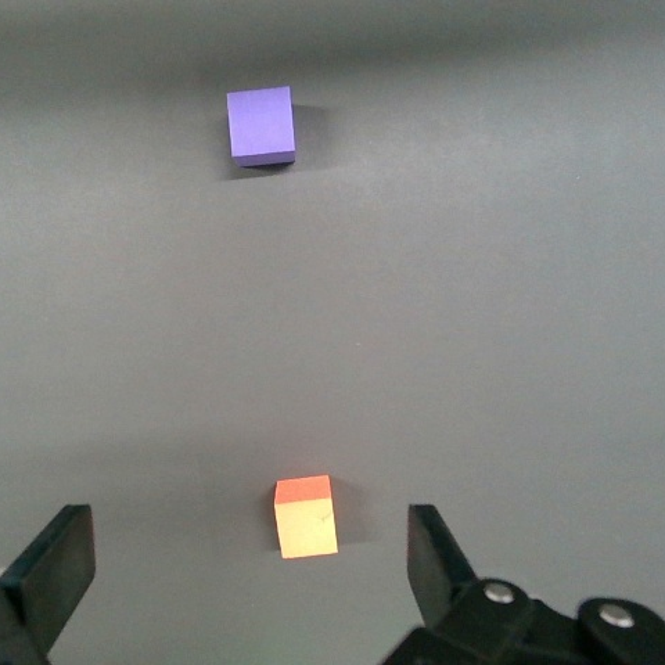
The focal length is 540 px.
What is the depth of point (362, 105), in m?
0.560
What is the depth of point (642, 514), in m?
0.601
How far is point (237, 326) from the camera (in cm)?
59.9
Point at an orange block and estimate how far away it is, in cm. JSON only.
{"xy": [304, 499], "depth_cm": 56.7}
